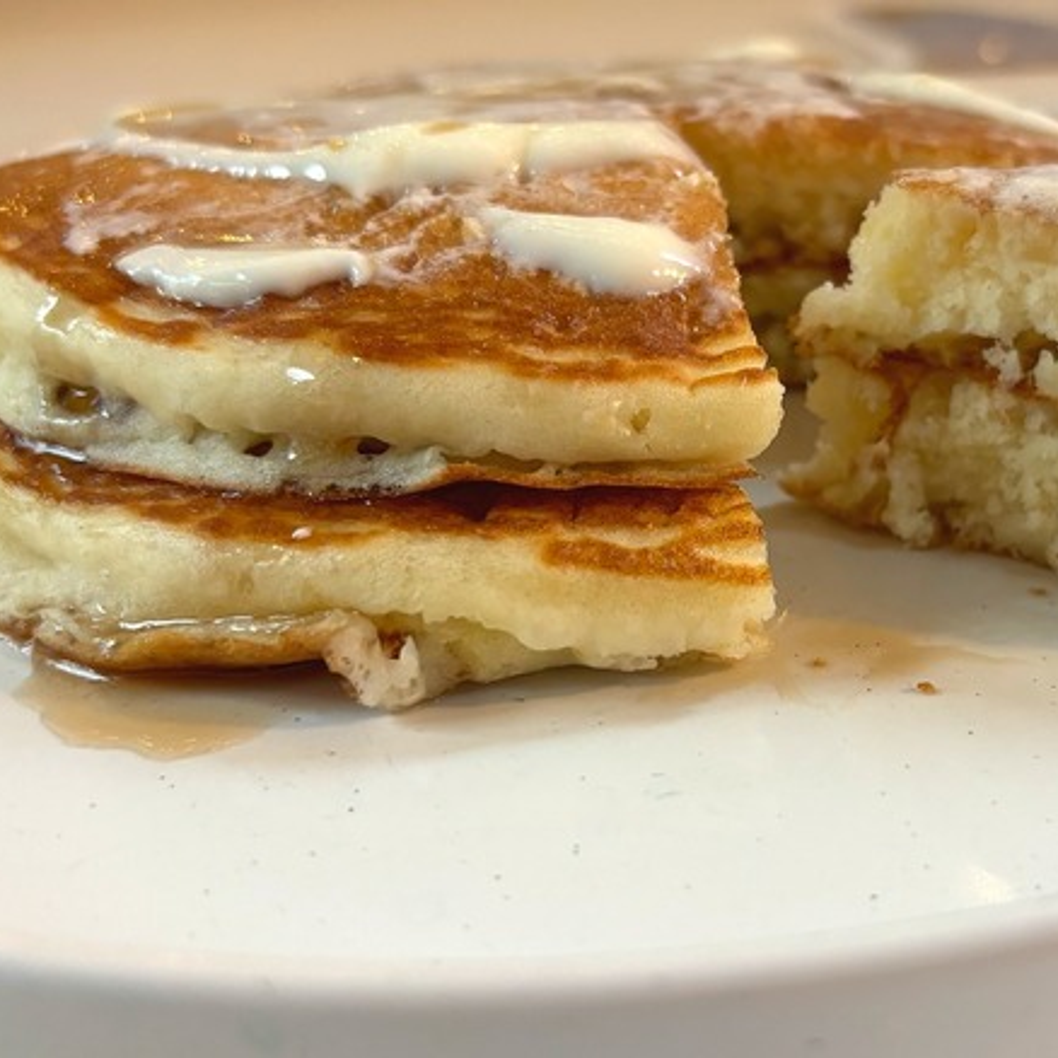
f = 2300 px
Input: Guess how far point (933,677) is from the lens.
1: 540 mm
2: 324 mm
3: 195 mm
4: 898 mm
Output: 3: 195 mm
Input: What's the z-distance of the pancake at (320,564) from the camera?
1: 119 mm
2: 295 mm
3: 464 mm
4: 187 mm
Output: 4: 187 mm
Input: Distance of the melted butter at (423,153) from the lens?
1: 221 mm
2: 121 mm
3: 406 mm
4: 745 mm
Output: 1: 221 mm
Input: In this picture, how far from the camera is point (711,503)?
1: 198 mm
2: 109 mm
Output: 1: 198 mm
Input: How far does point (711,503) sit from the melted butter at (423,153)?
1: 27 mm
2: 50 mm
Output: 2: 50 mm
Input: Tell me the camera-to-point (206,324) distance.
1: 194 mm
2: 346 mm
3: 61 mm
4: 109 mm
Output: 1: 194 mm
